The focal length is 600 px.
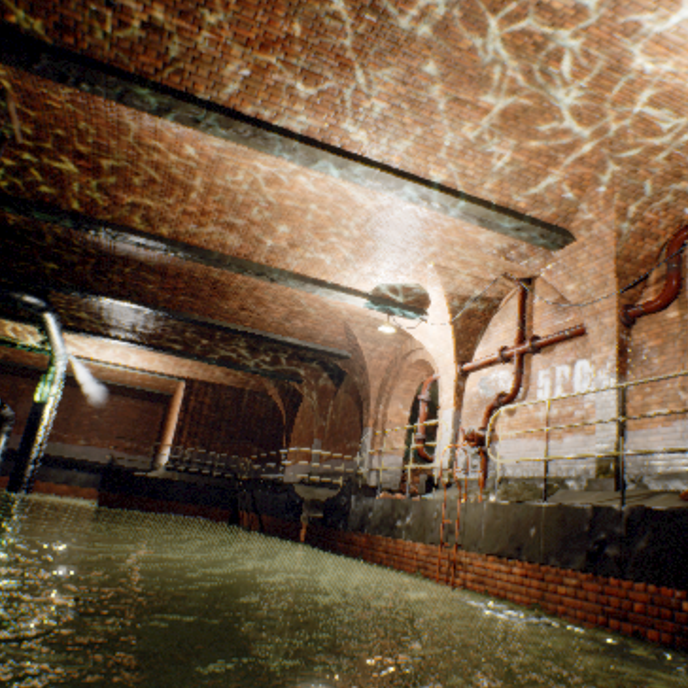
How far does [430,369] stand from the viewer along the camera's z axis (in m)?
17.6

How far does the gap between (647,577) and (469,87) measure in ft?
19.0

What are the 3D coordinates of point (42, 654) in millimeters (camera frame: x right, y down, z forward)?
(-8660, 8929, 18163)

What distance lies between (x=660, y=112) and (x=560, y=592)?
5858 millimetres

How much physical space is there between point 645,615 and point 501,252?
22.5 feet

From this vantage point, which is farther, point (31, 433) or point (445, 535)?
point (31, 433)

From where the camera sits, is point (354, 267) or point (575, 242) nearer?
point (575, 242)

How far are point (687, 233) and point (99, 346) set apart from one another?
71.5ft

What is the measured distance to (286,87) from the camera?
763cm

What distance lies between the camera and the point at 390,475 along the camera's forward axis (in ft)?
58.3

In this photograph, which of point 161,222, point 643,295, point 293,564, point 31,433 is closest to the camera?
point 643,295

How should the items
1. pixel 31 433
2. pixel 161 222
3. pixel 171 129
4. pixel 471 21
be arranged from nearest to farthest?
pixel 471 21 → pixel 171 129 → pixel 161 222 → pixel 31 433

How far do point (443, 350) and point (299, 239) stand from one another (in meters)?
4.61

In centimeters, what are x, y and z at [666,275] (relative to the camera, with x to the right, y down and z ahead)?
(488, -106, 893)

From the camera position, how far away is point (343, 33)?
6821 millimetres

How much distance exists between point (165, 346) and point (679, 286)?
56.6ft

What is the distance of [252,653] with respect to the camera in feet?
55.5

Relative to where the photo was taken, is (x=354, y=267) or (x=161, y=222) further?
(x=354, y=267)

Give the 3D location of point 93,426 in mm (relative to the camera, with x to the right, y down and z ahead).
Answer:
(-13805, 4472, 34259)

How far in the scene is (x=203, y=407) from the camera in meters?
26.7

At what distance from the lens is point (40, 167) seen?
1083 centimetres

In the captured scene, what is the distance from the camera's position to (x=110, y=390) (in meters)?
34.5

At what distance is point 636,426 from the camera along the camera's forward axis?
9111 mm
